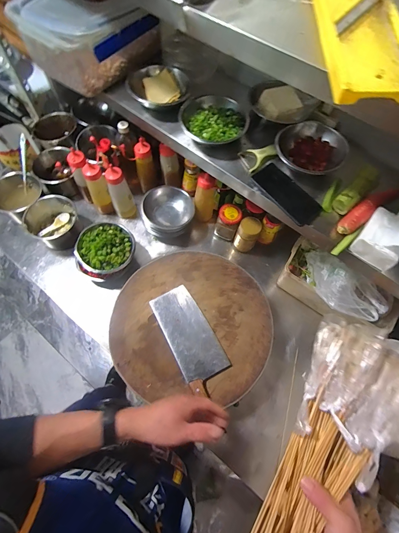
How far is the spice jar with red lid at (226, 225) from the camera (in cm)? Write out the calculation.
Opposite edges: (234, 205), (220, 238)
Actual size parallel to the image plane ~ 11.6 cm
Size in the image = sqrt((234 - 220)**2 + (238 - 205)**2) = 36 px
Focal length ~ 270 px
Depth = focal length * actual size / size in the image = 270 * 11.6 / 36 = 87.0 cm
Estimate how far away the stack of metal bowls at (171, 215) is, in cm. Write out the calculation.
Opposite edges: (140, 211), (195, 211)
Actual size parallel to the image plane ~ 17.6 cm
Size in the image = 195 - 140 = 55 px
Depth = focal length * actual size / size in the image = 270 * 17.6 / 55 = 86.4 cm
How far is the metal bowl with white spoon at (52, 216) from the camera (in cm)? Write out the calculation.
Opposite edges: (23, 222), (80, 223)
Actual size parallel to the image plane ~ 17.7 cm
Size in the image = sqrt((80 - 23)**2 + (223 - 222)**2) = 57 px
Depth = focal length * actual size / size in the image = 270 * 17.7 / 57 = 83.8 cm
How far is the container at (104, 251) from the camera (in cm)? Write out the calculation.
Opposite edges: (74, 251), (134, 251)
Actual size parallel to the image plane ~ 18.1 cm
Size in the image = 134 - 74 = 60 px
Depth = focal length * actual size / size in the image = 270 * 18.1 / 60 = 81.5 cm
